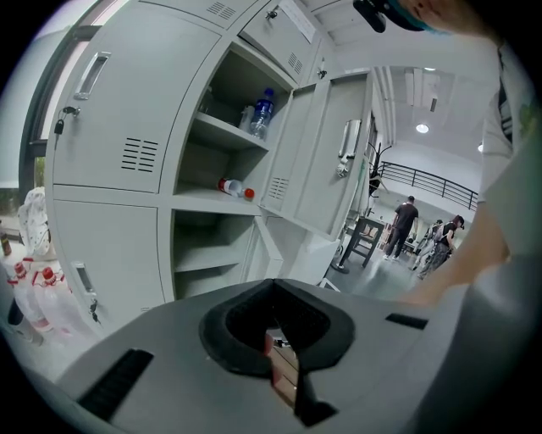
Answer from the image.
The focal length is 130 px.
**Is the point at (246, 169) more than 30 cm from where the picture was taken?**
Yes.

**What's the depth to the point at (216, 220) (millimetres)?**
706 mm.

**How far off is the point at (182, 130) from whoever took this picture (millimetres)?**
201 mm.

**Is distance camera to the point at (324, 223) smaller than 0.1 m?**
No.

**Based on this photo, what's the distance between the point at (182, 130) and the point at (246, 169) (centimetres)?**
31.7 cm.

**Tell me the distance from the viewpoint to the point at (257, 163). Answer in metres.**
0.461 m.

